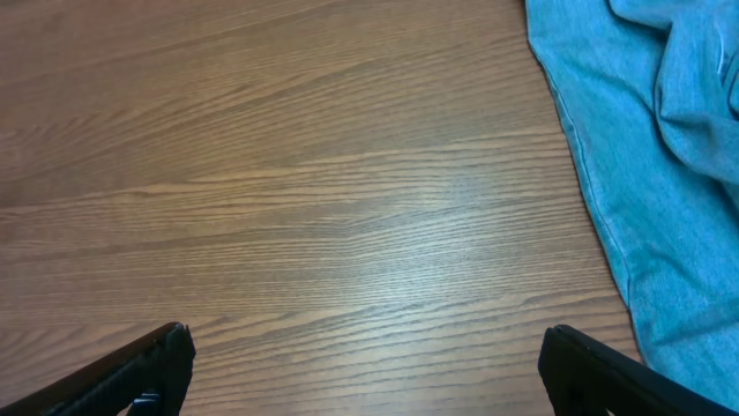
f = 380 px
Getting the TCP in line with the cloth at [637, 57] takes 25.7 centimeters right and 5.4 centimeters up.
